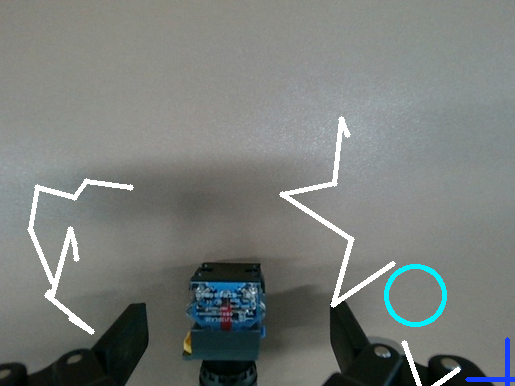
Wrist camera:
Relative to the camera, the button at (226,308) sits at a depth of 0.147 m.
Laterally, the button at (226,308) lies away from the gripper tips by 0.005 m to the left.
